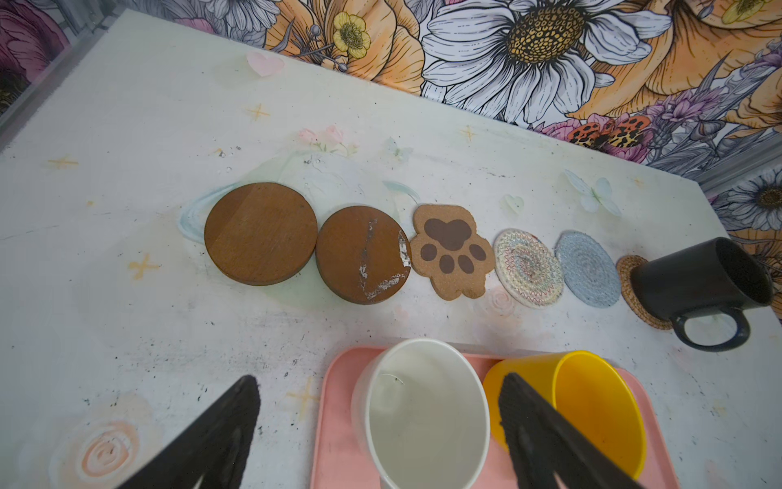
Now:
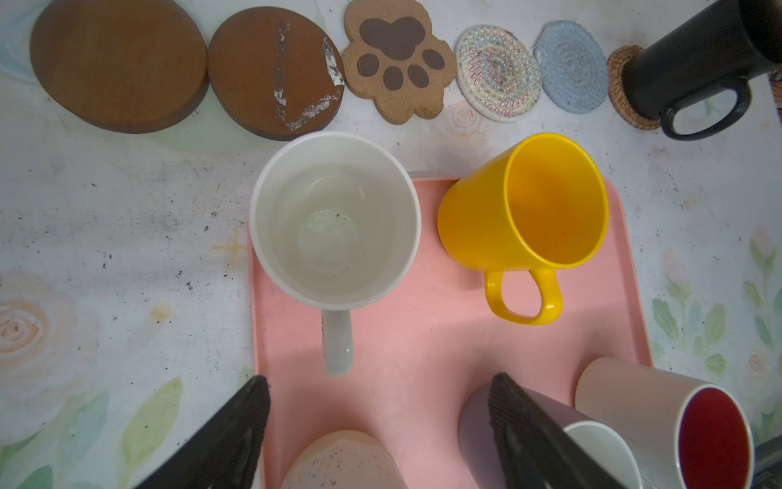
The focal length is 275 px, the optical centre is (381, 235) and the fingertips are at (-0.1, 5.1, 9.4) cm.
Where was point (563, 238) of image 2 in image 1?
[605, 447]
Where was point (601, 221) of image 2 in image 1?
[640, 439]
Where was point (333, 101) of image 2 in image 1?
[402, 278]
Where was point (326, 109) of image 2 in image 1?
[395, 284]
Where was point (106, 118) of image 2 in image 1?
[240, 274]
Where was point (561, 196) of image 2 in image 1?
[600, 403]
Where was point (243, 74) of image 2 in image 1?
[340, 251]
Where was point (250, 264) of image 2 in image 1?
[317, 416]
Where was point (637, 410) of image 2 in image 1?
out of view
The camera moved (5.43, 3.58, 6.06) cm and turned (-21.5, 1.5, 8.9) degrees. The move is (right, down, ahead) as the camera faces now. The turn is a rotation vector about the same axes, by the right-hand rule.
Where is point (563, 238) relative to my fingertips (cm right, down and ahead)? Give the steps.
Same point in image 1: (605, 447)
Lens distortion: small, but non-square pixels can throw off triangulation
Depth by eye ≈ 19.9 cm
Right of the camera = (x − centre x) × depth / focal length = (563 − 381) × 19.9 / 275 = 13.2 cm
Down from the camera = (y − centre y) × depth / focal length = (238 − 235) × 19.9 / 275 = 0.2 cm
Offset = (right, down, depth) − fingertips = (13.2, 0.2, 19.9) − (-0.1, 5.1, 9.4) = (13.3, -4.9, 10.5) cm
Between the fingers? no
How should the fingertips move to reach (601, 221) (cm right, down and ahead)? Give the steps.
Same point in image 1: (640, 439)
Lens distortion: small, but non-square pixels can throw off triangulation
Depth by eye ≈ 17.9 cm
Right of the camera = (x − centre x) × depth / focal length = (601 − 381) × 17.9 / 275 = 14.3 cm
Down from the camera = (y − centre y) × depth / focal length = (221 − 235) × 17.9 / 275 = -0.9 cm
Offset = (right, down, depth) − fingertips = (14.3, -0.9, 17.9) − (-0.1, 5.1, 9.4) = (14.4, -6.0, 8.5) cm
Between the fingers? no
